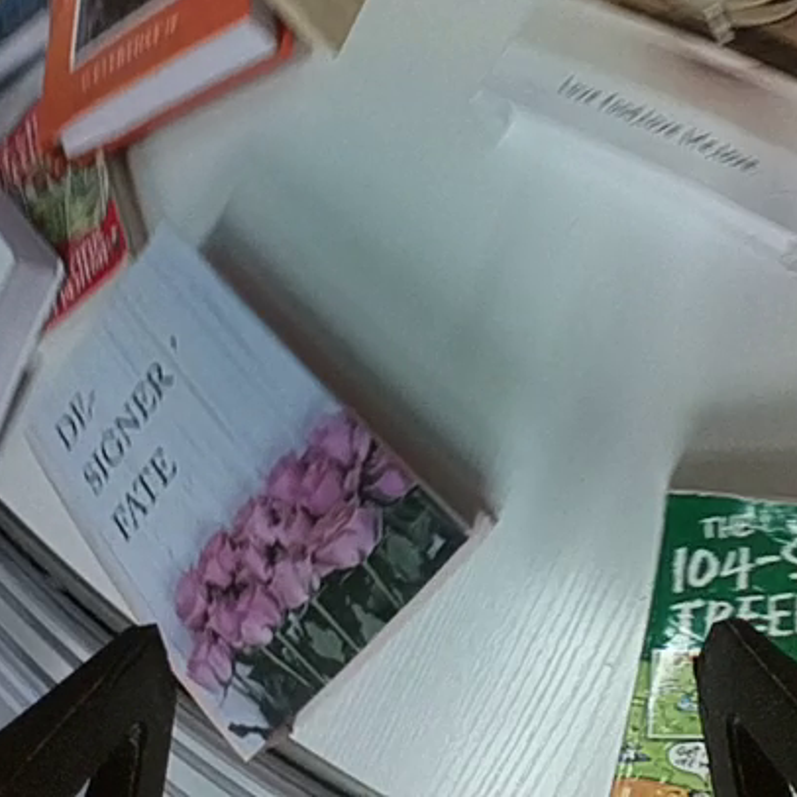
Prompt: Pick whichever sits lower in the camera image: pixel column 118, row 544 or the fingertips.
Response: The fingertips.

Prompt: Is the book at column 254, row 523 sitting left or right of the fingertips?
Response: left

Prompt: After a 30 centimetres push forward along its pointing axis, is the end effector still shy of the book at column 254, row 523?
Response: No.

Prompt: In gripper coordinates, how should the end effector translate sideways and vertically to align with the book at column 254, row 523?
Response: 7.7 centimetres to the left and 10.8 centimetres down.

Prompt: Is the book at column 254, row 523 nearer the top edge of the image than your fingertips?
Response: Yes.

